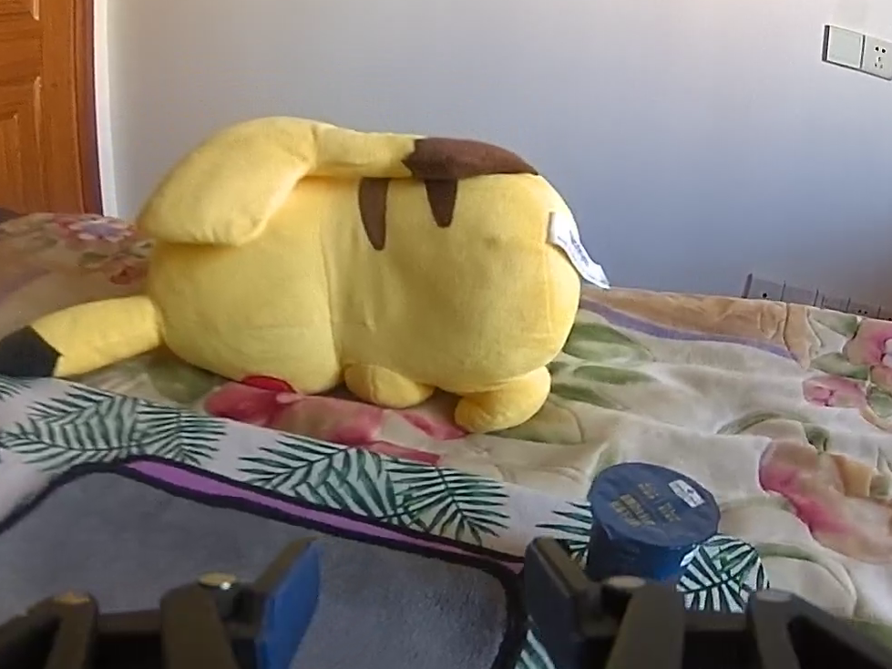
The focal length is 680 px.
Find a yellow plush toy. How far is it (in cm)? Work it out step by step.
Location: (318, 255)
Edge pixels: (288, 381), (320, 123)
Apparent size = sqrt((320 - 288)**2 + (381 - 123)**2) = 260 px
Physical size ~ 21.8 cm
Distance from the camera = focal length * physical size / apparent size = 680 * 21.8 / 260 = 57.0 cm
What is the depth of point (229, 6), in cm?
145.1
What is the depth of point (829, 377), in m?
0.63
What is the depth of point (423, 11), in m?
1.34
